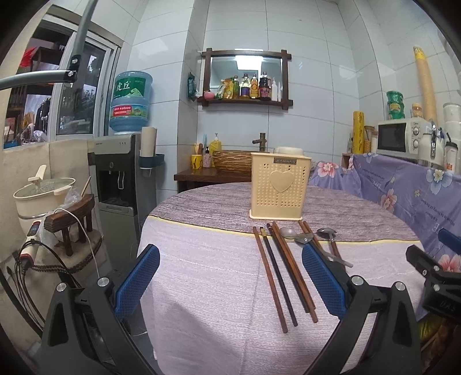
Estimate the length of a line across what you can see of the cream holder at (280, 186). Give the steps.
Actual size ~ 12.9 cm
Opposite edges: (251, 185), (306, 187)
Size in the image = sqrt((306 - 251)**2 + (187 - 185)**2) = 55 px
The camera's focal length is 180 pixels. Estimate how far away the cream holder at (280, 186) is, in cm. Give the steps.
Distance from the camera = focal length * actual size / size in the image = 180 * 12.9 / 55 = 42.2 cm
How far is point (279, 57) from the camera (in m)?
1.145
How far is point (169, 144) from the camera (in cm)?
106.1
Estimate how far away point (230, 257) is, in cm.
26.5
